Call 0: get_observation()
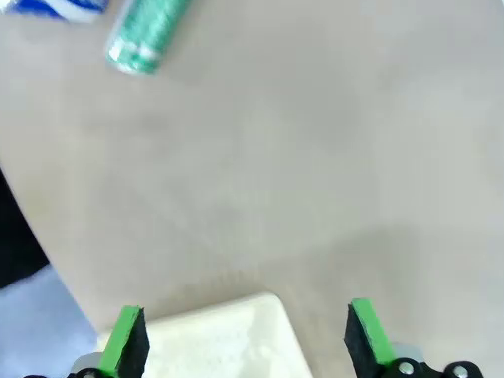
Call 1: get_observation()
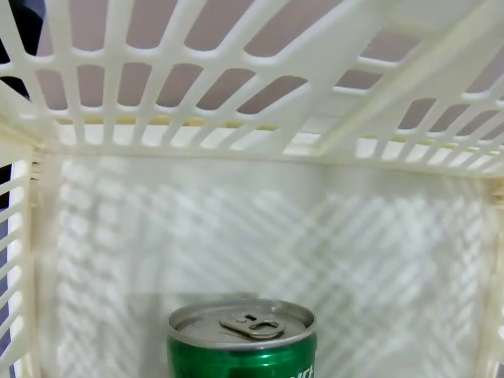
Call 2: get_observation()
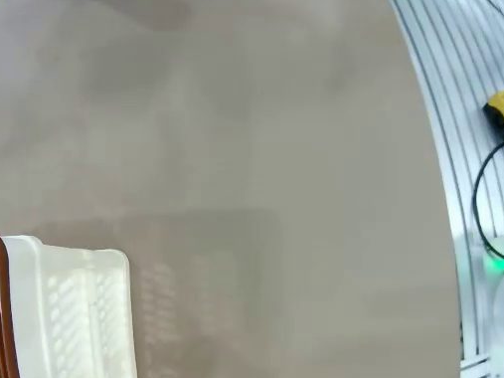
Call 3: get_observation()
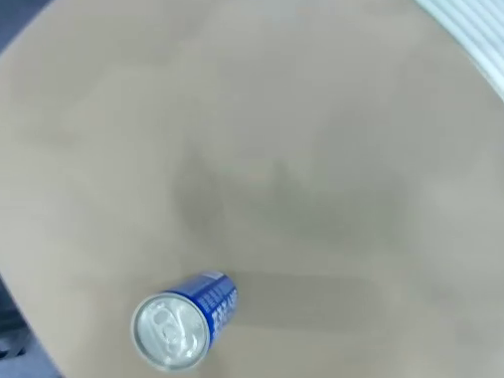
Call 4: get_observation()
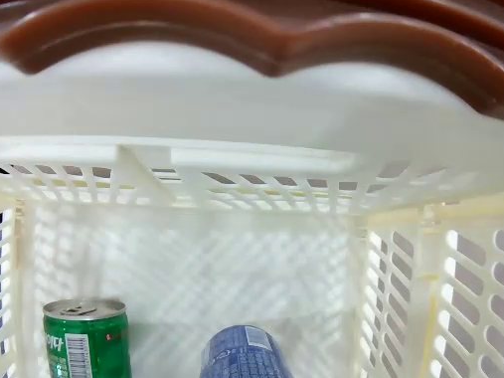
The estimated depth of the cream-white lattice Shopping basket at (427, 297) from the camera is 5.6 inches.
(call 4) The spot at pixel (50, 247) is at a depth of 8.5 inches.
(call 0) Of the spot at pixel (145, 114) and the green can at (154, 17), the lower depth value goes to the green can at (154, 17).
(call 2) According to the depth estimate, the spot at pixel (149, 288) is 14.0 inches from the camera.
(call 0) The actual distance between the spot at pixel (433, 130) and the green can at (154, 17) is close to 10.7 inches.
